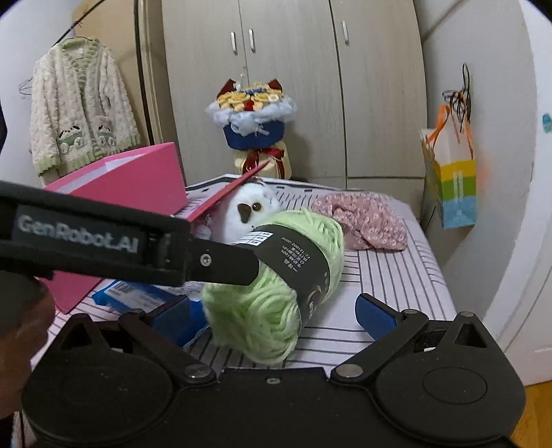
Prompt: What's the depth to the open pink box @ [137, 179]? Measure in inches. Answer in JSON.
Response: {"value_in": 12.0}

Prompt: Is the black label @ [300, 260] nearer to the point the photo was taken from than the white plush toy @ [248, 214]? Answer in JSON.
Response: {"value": true}

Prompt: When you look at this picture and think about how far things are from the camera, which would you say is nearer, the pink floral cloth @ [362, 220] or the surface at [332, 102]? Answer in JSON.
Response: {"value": "pink floral cloth @ [362, 220]"}

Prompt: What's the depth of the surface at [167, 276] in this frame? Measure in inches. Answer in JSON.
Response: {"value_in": 2.9}

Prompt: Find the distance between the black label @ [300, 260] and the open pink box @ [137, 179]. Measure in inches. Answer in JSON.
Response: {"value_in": 10.4}

